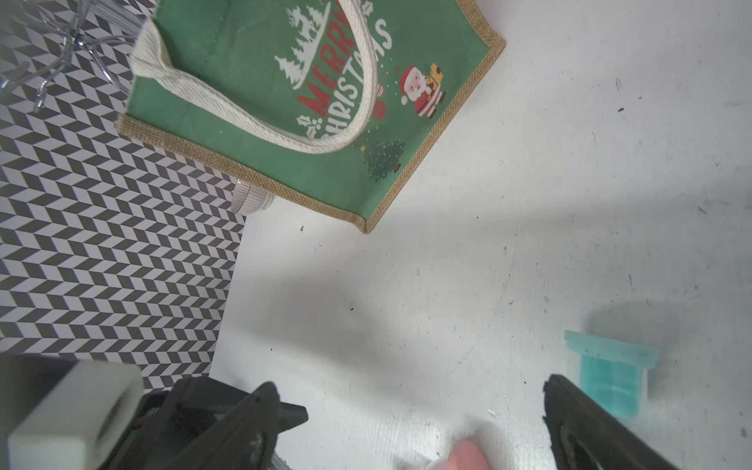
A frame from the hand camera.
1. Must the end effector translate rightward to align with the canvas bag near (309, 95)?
no
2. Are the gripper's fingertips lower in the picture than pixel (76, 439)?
No.
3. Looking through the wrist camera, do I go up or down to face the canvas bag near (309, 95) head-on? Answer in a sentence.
In the gripper's camera frame, the direction toward the canvas bag near (309, 95) is up.
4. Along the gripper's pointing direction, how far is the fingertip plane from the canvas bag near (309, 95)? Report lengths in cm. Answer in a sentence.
Along the tool axis, the canvas bag near (309, 95) sits beyond the tool tip by 19.0 cm.
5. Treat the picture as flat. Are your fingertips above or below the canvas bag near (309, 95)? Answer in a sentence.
In the picture, the fingertips are below the canvas bag near (309, 95).
